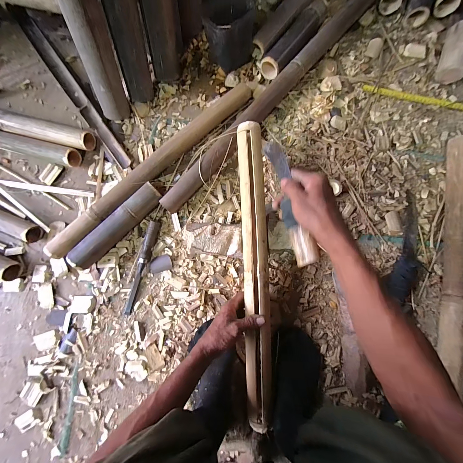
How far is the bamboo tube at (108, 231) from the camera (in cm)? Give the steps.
Edge pixels: (72, 267), (156, 189)
Physical size parallel to the image plane ≈ 29.3 cm
Size in the image = √((156 − 72)² + (267 − 189)²) = 115 px
Focal length ≈ 210 px
Depth = focal length × physical size ÷ size in the image = 210 × 29.3 ÷ 115 = 53.5 cm
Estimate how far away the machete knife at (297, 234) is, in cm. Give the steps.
Edge pixels: (269, 141), (310, 264)
Physical size parallel to the image plane ≈ 22.5 cm
Size in the image = √((310 − 269)² + (264 − 141)²) = 130 px
Depth = focal length × physical size ÷ size in the image = 210 × 22.5 ÷ 130 = 36.3 cm
